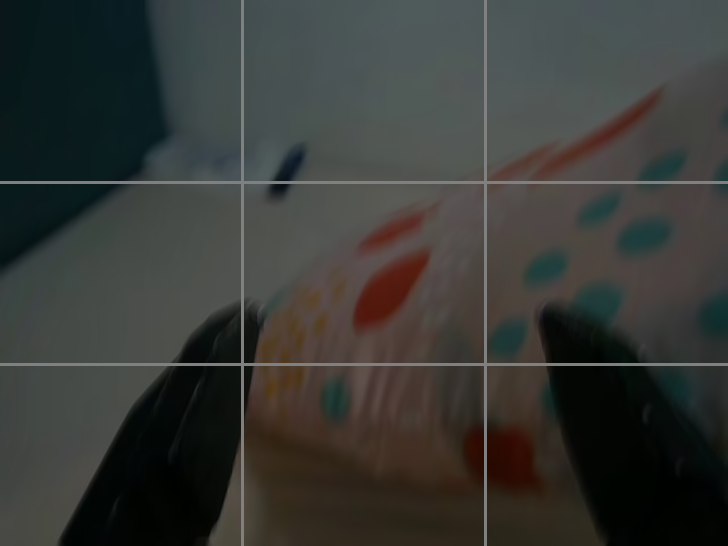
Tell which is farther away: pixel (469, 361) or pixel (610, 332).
That would be pixel (469, 361).
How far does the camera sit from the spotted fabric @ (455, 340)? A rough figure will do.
Somewhere near 16 centimetres.
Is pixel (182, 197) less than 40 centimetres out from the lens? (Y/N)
N.
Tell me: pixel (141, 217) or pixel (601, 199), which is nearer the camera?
Pixel (601, 199) is in front.
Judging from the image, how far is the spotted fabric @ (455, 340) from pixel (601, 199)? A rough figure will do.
That's roughly 7 centimetres.
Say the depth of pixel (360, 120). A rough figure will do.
Its depth is about 86 centimetres.
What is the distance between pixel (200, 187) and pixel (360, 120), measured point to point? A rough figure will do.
Around 32 centimetres, point to point.
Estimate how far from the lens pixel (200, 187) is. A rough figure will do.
86 centimetres.
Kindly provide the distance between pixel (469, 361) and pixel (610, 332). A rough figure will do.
Roughly 6 centimetres.
